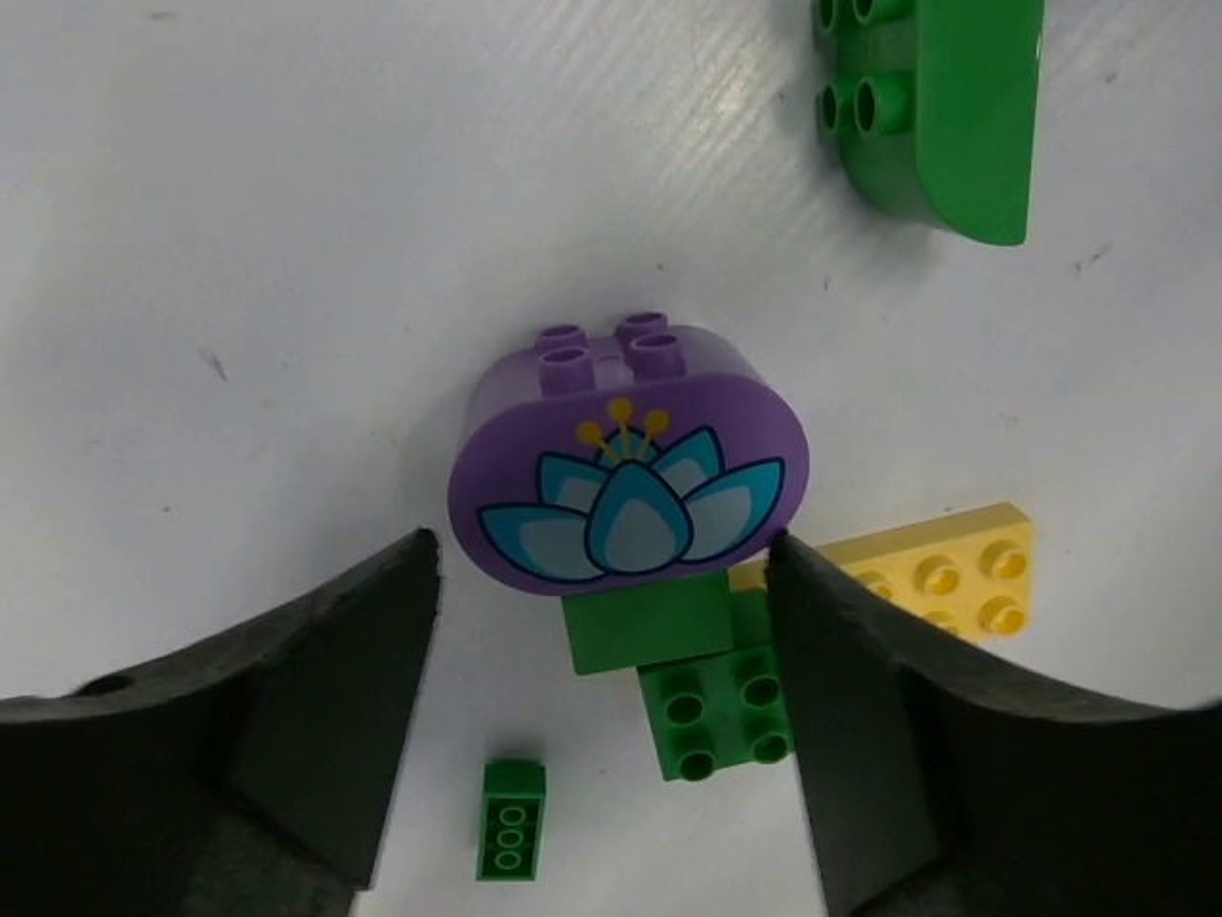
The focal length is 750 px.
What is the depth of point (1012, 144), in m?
0.113
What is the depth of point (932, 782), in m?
0.065
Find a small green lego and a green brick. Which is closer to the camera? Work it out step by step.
Small green lego: pixel (516, 784), depth ≈ 18.6 cm
Green brick: pixel (673, 619), depth ≈ 14.2 cm
Depths: 14.2 < 18.6
Closer to the camera: green brick
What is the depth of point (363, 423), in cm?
15.2
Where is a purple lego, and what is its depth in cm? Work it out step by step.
Location: (631, 457)
Opposite edges: (452, 479), (797, 422)
Apparent span = √((797 - 452)² + (479 - 422)²) = 350 px
Physical span ≈ 5.9 cm
Depth = focal length · physical span / apparent span = 750 · 5.9 / 350 = 12.6 cm
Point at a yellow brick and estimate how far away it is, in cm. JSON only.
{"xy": [957, 568], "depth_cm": 17.0}
